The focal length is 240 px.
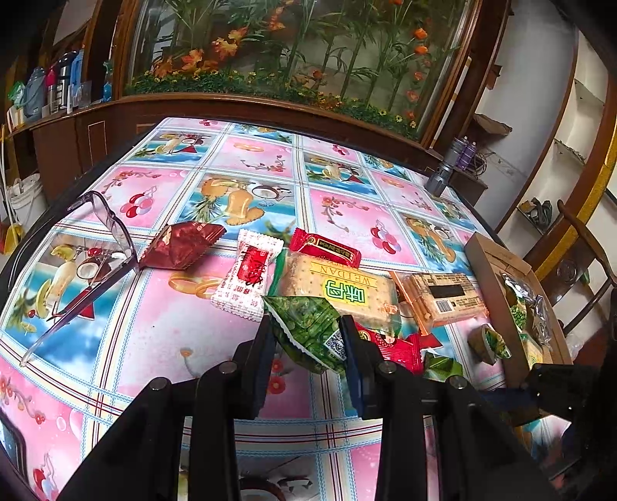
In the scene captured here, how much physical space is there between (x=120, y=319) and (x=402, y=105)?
61.23 inches

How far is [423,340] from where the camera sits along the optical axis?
7.37 inches

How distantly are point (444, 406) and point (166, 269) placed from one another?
0.654ft

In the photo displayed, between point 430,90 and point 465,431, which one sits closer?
point 465,431

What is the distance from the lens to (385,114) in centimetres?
114.5

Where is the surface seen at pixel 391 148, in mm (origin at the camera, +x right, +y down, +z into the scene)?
(495, -656, 1229)

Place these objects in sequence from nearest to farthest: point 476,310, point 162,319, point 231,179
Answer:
point 162,319 < point 476,310 < point 231,179

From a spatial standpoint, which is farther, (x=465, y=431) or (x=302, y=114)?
(x=302, y=114)

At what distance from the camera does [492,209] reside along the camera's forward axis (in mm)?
1308

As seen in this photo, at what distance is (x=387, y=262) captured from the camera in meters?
0.25

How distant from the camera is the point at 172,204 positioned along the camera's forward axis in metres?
0.22

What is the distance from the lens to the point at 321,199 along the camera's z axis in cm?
30.8

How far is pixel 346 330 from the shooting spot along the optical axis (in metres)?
0.10

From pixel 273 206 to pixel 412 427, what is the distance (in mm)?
253

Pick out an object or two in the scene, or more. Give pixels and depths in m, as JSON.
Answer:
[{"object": "cracker pack", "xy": [339, 293], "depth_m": 0.175}, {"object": "tablecloth", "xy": [162, 332], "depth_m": 0.133}, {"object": "green triangular snack packet", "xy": [309, 328], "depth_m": 0.104}]

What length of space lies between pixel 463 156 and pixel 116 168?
169.6 centimetres

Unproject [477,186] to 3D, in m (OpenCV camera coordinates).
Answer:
(1.213, -0.525, 1.316)

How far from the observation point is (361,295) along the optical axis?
0.18 m
